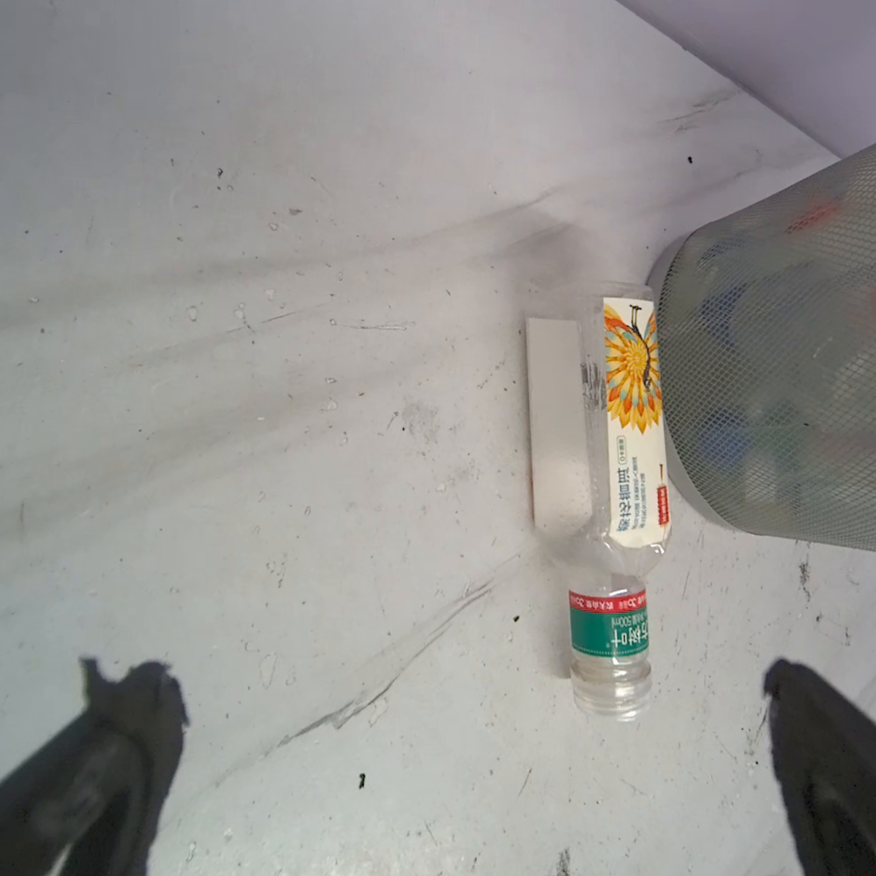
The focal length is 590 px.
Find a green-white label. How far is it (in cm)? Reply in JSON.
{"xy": [608, 620], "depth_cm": 29.2}
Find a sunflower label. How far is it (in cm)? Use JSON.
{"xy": [631, 328], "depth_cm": 29.8}
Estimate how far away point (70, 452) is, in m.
0.221
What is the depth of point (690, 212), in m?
0.450
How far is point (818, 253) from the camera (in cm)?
30.2
